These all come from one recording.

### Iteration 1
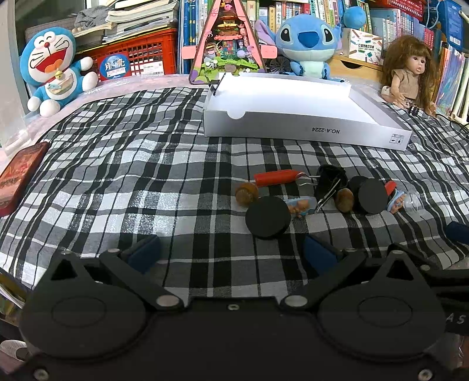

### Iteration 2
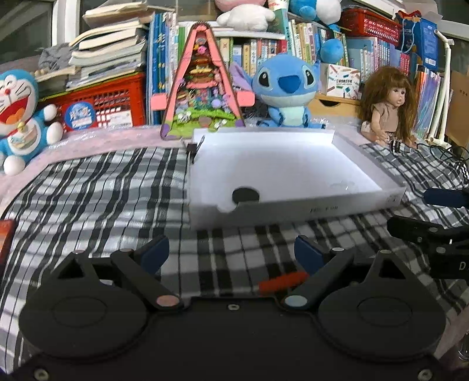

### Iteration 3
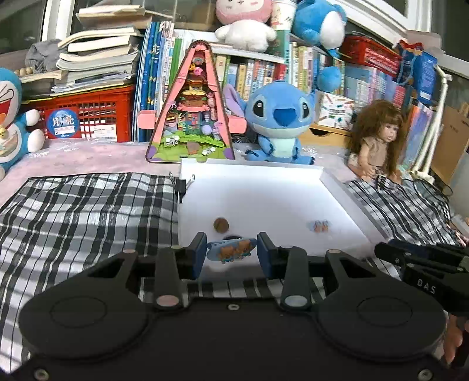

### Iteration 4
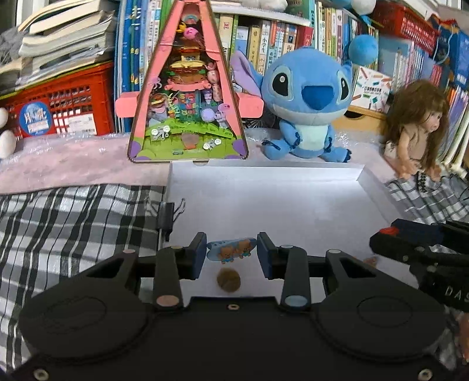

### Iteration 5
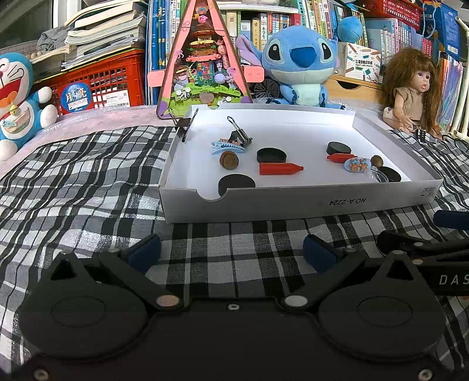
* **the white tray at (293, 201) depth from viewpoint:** 0.16 metres.
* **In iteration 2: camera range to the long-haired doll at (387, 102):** 0.47 metres.
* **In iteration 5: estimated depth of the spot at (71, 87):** 0.39 metres.
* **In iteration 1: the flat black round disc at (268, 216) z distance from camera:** 0.15 metres.
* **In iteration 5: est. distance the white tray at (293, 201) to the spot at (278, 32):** 0.35 metres.
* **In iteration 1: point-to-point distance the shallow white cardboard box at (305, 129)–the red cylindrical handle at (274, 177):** 0.09 metres.
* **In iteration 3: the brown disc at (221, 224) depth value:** 0.28 metres.
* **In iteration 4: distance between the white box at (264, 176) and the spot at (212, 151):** 0.09 metres.
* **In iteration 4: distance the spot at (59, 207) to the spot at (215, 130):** 0.24 metres.
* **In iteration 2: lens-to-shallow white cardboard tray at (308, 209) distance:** 0.23 metres.
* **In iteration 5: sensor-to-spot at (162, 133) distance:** 0.31 metres.
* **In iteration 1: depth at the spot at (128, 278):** 0.07 metres.
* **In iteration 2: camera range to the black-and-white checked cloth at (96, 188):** 0.28 metres.
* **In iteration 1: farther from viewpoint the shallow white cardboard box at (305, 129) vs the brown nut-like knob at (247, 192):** The shallow white cardboard box.
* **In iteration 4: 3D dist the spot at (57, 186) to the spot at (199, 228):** 0.23 metres.
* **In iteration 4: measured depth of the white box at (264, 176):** 0.28 metres.
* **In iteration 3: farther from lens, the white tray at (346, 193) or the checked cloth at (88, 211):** The white tray.
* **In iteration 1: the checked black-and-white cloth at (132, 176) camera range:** 0.20 metres.
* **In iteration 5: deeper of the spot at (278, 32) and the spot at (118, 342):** The spot at (278, 32).
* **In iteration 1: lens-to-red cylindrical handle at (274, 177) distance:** 0.20 metres.
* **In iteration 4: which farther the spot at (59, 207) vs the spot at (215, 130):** The spot at (215, 130).
